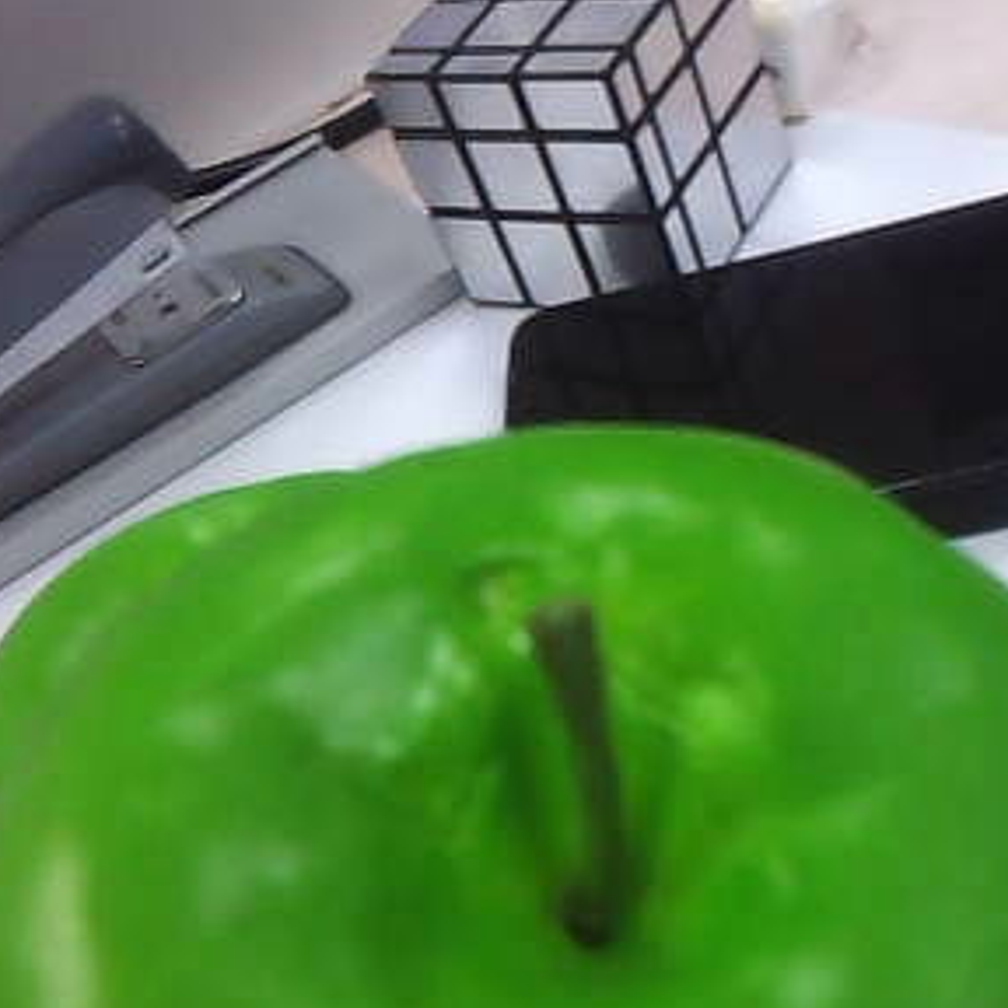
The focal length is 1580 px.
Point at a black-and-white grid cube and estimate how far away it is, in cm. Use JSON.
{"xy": [575, 103], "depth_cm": 29.7}
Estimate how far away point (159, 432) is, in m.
0.342
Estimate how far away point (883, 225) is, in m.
0.312
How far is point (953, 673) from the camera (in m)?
0.091
